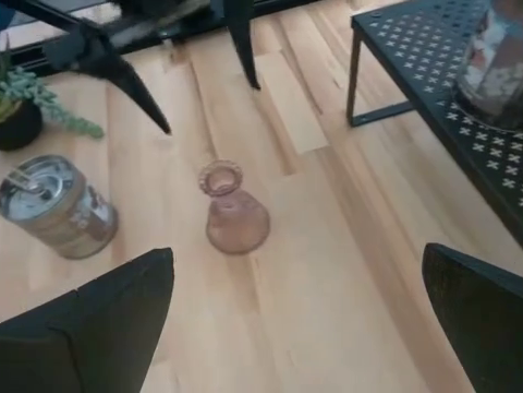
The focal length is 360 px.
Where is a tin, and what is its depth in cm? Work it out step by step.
Position in the image: (49, 202)
Opposite edges: (38, 238), (81, 173)
Apparent size = sqrt((81 - 38)^2 + (238 - 173)^2) = 78 px
Actual size ≈ 7.5 cm
Distance = focal length * actual size / apparent size = 360 * 7.5 / 78 = 34.6 cm
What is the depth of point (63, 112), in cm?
48.7
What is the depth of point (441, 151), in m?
0.410
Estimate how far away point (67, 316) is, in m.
0.063
